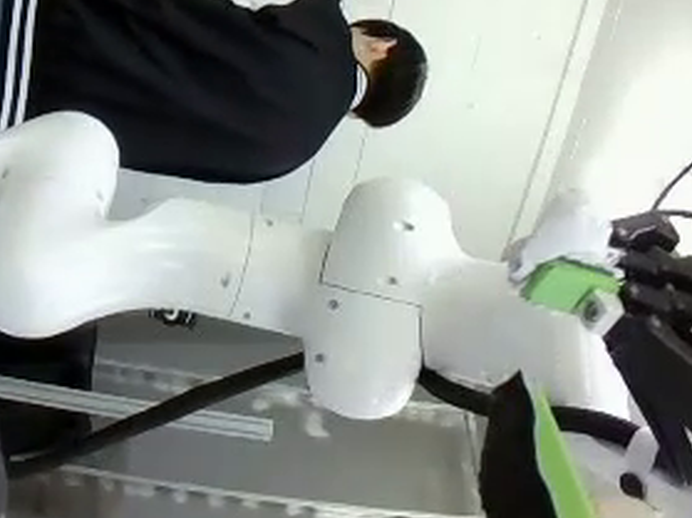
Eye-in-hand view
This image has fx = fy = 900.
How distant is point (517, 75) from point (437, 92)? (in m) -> 0.330 metres
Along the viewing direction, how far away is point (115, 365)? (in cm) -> 374.4 centimetres
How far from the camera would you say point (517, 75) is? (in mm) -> 3527 millimetres
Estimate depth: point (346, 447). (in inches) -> 144.7 inches
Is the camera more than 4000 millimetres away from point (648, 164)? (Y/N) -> N
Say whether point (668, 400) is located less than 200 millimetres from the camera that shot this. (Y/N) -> N
